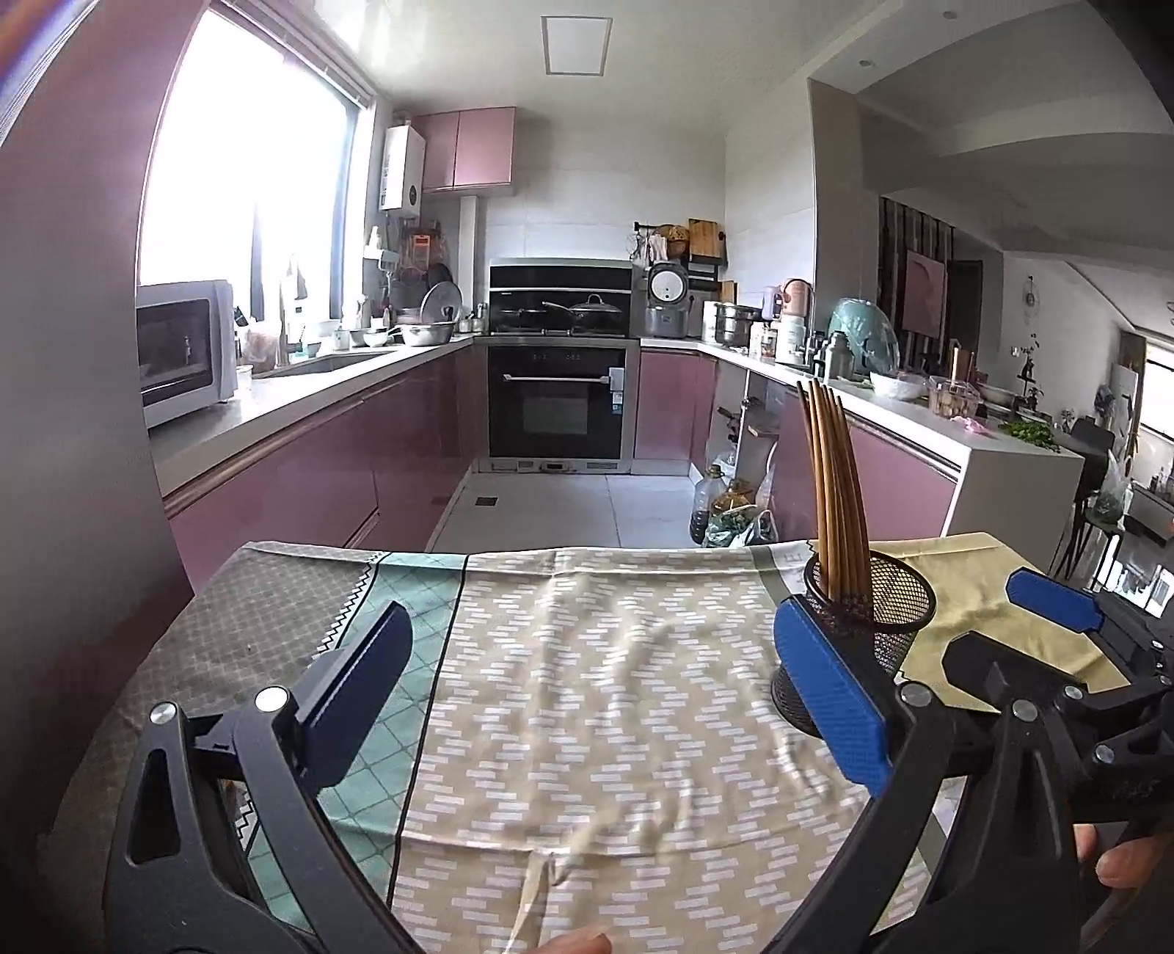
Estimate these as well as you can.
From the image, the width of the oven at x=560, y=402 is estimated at 0.81 metres.
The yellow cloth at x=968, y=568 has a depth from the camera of 0.39 metres.
